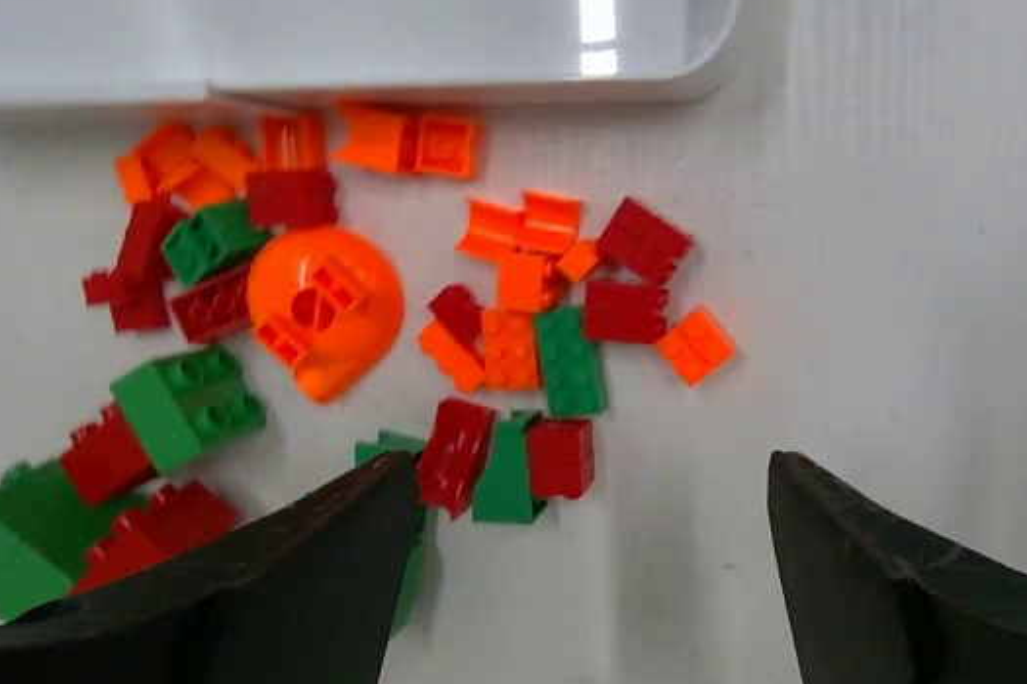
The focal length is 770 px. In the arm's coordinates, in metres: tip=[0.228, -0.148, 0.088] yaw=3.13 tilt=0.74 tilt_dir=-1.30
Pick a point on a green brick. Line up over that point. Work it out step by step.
Green brick: pixel (216, 237)
Going straight down, the gripper lands at: (663, 393)
Offset right in the picture ≈ -0.131 m
Offset up in the picture ≈ 0.046 m
Picture right, in the arm's axes = (cos(yaw), sin(yaw)) = (cos(3.13), sin(3.13)) = (-1.000, 0.012)
Picture up, in the arm's axes = (-sin(yaw), cos(yaw)) = (-0.012, -1.000)
Move = offset right · picture right + offset up · picture up = -0.131 · (-1.000, 0.012) + 0.046 · (-0.012, -1.000) = (0.130, -0.048) m
New position = tip + move = (0.228, -0.148) + (0.130, -0.048) = (0.358, -0.196) m
Distance to move = √(0.130² + (-0.048)²) = 0.139 m
Lined up already (within 0.02 m)? 0.139 ≥ 0.02, so no
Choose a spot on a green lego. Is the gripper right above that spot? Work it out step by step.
Green lego: pixel (186, 403)
Going straight down, the gripper lands at: (663, 393)
Offset right in the picture ≈ -0.141 m
Offset up in the picture ≈ -0.003 m
Picture right, in the arm's axes = (cos(yaw), sin(yaw)) = (cos(3.13), sin(3.13)) = (-1.000, 0.012)
Picture up, in the arm's axes = (-sin(yaw), cos(yaw)) = (-0.012, -1.000)
Move = offset right · picture right + offset up · picture up = -0.141 · (-1.000, 0.012) + (-0.003) · (-0.012, -1.000) = (0.141, 0.001) m
New position = tip + move = (0.228, -0.148) + (0.141, 0.001) = (0.369, -0.147) m
Distance to move = √(0.141² + 0.001²) = 0.141 m
Lined up (within 0.02 m)? 0.141 ≥ 0.02, so no
